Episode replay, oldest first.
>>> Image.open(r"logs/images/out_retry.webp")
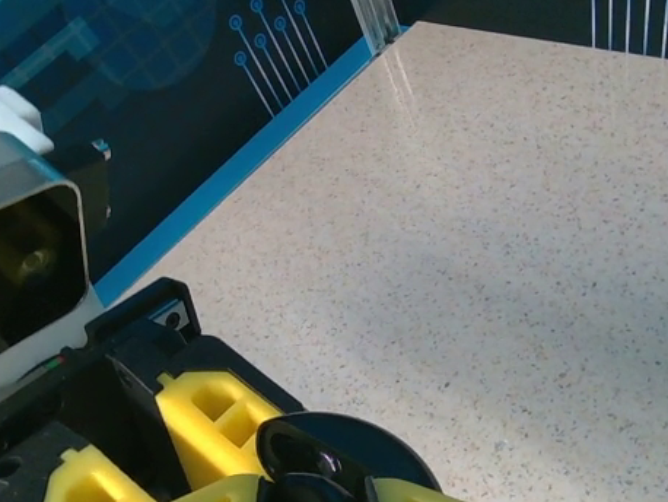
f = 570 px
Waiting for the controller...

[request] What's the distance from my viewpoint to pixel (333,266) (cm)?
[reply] 58.0cm
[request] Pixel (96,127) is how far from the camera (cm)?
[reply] 66.7cm
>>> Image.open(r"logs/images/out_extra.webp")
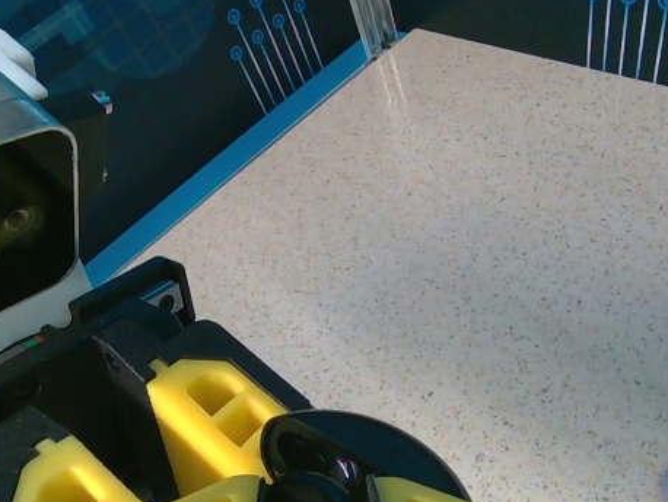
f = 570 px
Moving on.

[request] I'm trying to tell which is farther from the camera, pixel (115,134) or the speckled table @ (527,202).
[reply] pixel (115,134)
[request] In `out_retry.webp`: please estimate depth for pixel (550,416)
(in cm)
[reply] 40.6cm
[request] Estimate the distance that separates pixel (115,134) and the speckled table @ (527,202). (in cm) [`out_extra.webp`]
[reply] 47.4cm
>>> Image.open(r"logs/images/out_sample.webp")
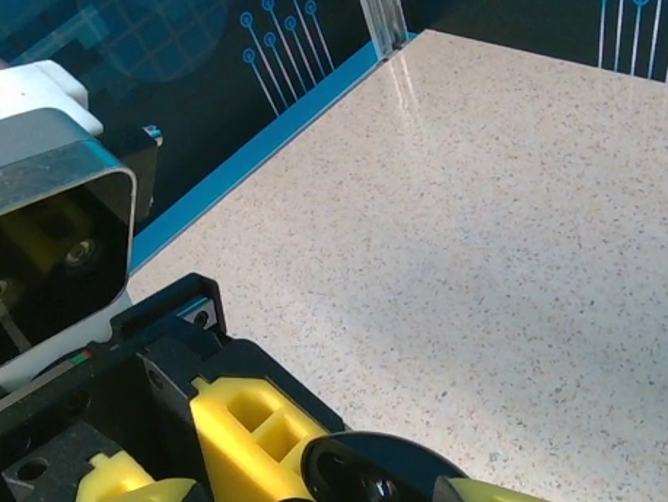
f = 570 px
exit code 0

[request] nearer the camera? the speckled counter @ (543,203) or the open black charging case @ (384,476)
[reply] the open black charging case
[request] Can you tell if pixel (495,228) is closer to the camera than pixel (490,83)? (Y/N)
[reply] Y
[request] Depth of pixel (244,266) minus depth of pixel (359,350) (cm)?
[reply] 12.0cm
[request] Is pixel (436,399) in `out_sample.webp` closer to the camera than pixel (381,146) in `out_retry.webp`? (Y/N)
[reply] Y
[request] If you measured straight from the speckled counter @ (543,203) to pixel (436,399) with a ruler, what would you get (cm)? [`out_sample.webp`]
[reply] 22.4cm
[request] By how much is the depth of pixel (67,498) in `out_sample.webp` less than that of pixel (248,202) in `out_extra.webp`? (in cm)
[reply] 57.8cm
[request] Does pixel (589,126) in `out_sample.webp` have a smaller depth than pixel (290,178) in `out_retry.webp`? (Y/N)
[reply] Y
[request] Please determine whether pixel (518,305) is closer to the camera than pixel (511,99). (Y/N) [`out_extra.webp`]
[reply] Y
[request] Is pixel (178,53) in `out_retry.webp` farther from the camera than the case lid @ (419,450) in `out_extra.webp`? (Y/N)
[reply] Y
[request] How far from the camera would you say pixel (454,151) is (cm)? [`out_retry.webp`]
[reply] 62.4cm
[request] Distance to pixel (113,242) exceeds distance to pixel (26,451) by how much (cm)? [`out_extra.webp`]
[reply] 62.1cm
